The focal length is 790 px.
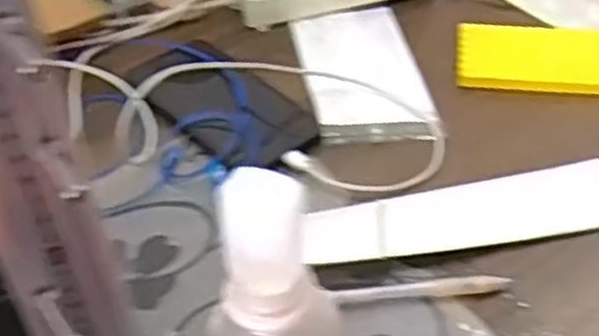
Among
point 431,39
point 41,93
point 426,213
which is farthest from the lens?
point 431,39

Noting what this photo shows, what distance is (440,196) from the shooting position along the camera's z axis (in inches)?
22.08

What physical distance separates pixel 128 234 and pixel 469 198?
23.8cm

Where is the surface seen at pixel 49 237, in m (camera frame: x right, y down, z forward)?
(-0.093, 0.026, 0.306)

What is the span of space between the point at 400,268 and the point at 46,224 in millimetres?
272

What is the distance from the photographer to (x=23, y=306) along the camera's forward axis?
1.060ft

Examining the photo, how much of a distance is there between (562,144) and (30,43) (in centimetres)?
44.7

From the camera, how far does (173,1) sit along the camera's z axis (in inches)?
29.58

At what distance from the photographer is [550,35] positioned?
0.673 meters

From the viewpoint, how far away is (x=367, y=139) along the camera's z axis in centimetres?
60.0

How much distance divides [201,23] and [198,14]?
11mm

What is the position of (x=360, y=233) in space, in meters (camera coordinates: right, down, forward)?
(0.040, 0.043, 0.521)

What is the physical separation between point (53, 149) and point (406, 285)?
0.917ft

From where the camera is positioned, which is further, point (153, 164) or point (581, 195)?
point (153, 164)

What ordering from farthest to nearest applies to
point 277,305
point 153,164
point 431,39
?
point 431,39 → point 153,164 → point 277,305

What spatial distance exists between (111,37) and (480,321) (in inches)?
16.53

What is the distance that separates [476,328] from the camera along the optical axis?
0.480 m

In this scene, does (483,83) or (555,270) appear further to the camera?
(483,83)

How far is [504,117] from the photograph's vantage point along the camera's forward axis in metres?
0.628

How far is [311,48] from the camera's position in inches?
28.01

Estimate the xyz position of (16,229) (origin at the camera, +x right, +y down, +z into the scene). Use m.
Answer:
(-0.102, 0.022, 0.298)

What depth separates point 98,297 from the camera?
0.342 meters

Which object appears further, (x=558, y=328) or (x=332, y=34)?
(x=332, y=34)
